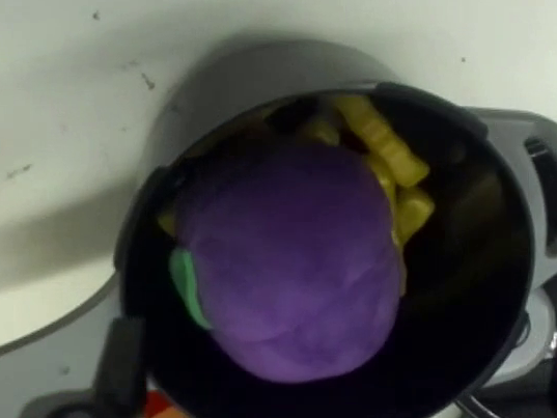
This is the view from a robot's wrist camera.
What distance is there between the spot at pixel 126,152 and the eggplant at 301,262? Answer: 9.5cm.
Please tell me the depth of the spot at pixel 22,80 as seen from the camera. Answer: 26.0cm.
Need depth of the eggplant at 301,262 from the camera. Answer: 21.1cm.
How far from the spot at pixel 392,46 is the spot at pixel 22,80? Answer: 13.0cm.
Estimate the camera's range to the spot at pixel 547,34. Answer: 28.4cm.
